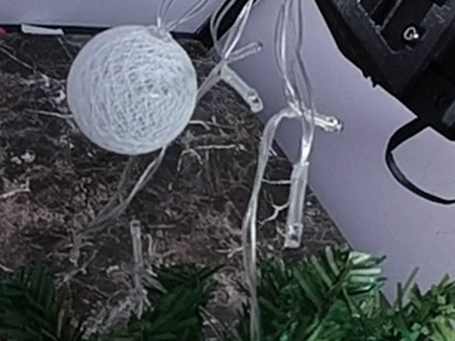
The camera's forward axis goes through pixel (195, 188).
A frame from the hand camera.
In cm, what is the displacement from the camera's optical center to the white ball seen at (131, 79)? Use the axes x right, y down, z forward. (-2.4, -4.1, 18.7)
